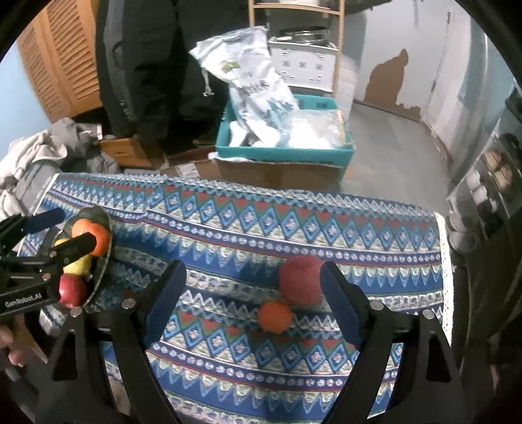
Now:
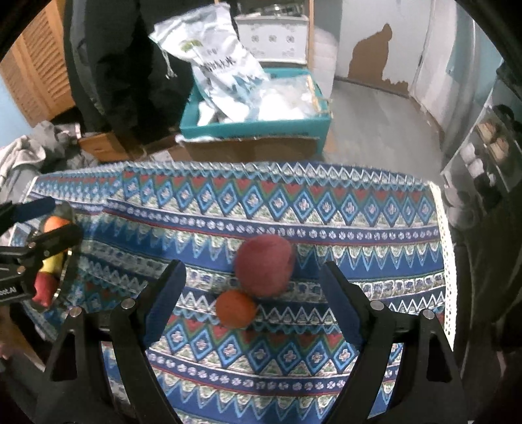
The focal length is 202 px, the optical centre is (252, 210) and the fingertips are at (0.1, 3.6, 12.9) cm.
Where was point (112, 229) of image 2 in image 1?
[153, 239]
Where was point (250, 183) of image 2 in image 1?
[289, 209]
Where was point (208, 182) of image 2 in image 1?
[250, 204]
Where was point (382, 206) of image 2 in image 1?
[395, 234]
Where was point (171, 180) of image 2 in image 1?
[214, 198]
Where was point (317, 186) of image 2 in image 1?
[344, 215]
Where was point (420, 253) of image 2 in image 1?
[424, 274]
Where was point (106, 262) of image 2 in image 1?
[146, 271]
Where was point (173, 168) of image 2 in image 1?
[216, 188]
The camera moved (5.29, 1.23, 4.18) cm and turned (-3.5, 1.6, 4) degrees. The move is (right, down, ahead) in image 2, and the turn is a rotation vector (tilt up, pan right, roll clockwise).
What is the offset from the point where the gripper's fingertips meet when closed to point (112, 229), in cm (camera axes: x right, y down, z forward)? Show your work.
Match in image 1: (153, 239)
Lens distortion: too large to triangulate
Depth by eye ≈ 26.9 cm
Right of the camera ≈ -22.7 cm
Down from the camera ≈ 3.0 cm
From the fingertips = (right, down, depth) - fingertips = (-22.7, 3.0, 26.9) - (0.1, 3.6, 12.9) = (-22.8, -0.6, 14.0) cm
Is that point where the fingertips would close? no
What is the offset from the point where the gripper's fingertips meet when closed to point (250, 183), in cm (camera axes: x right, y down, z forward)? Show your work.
Match in image 1: (289, 209)
Lens distortion: small
Corrected for the turn = (289, 209) rotated by (3.5, -1.6, -4) degrees = (283, 194)
Shift in x = 283 - 250 = 33 px
Pixels from centre = 283 - 252 = 31 px
Depth = (focal length × move right - pixels from centre × move ahead) / shift = (202 × 5.29 - 31 × 4.18) / 33 = (1068.58 - 129.58) / 33 = 939 / 33 = 28.5 cm
Right of the camera = (x - centre x) × depth / focal length = (250 - 252) × 28.5 / 202 = -0.3 cm
Down from the camera = (y - centre y) × depth / focal length = (183 - 210) × 28.5 / 202 = -3.8 cm
From the fingertips = (right, down, depth) - fingertips = (-0.3, -3.8, 28.5) - (0.1, 3.6, 12.9) = (-0.4, -7.4, 15.6) cm
Is that point where the fingertips would close? no
